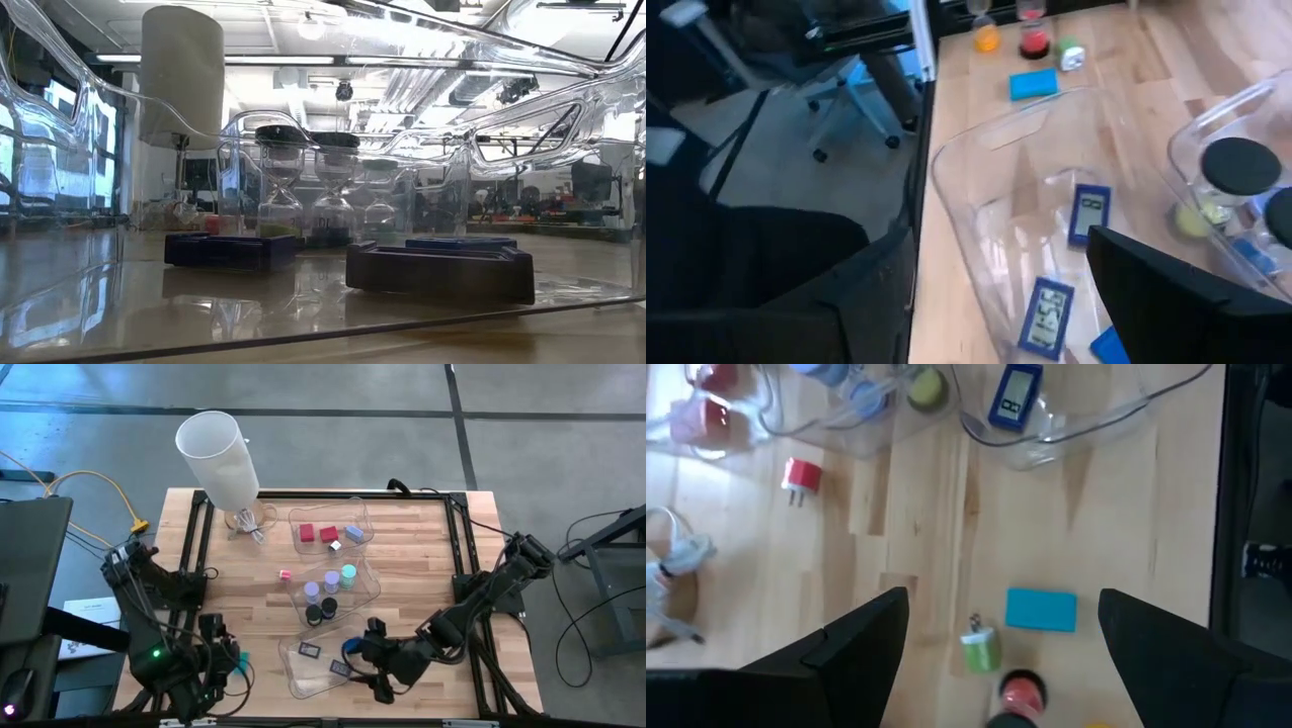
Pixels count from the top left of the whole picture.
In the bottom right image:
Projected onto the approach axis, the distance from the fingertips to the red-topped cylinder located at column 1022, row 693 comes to 133 mm.
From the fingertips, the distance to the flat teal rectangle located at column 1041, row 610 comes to 202 mm.
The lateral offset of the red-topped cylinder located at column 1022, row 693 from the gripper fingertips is 35 mm right.
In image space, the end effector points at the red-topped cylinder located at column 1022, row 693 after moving down.
